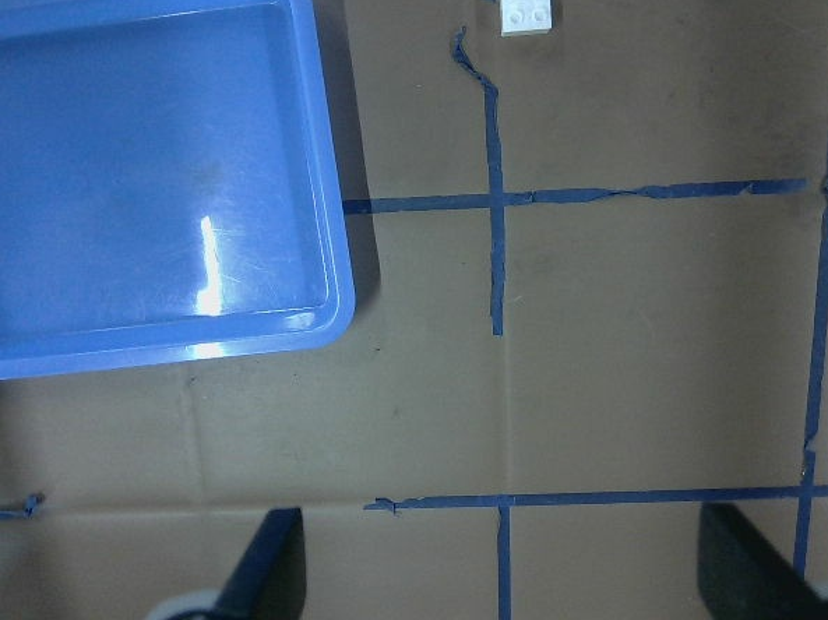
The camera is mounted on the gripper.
What's the offset between my fingertips and the blue tray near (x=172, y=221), per axis of my own frame (cm)?
21.7 centimeters left, 6.9 centimeters up and 32.7 centimeters forward from the fingertips.
Looking at this frame, how far are the fingertips from the white block (cm)?
The gap is 35.7 centimeters.
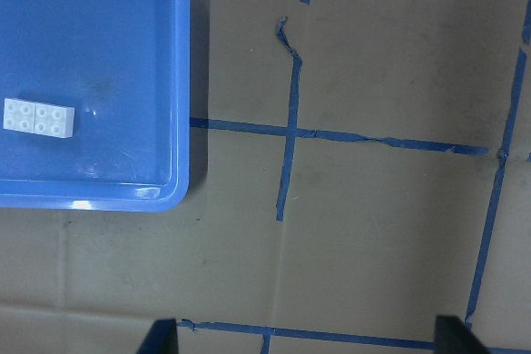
What's the offset between my fingertips and the white block near (x=19, y=111), per axis of my own frame (cm)?
27.7 centimeters left, 9.2 centimeters up and 29.1 centimeters forward from the fingertips.
Looking at this frame, how far are the fingertips from the blue tray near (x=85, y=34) (cm)?
The gap is 40.8 centimeters.
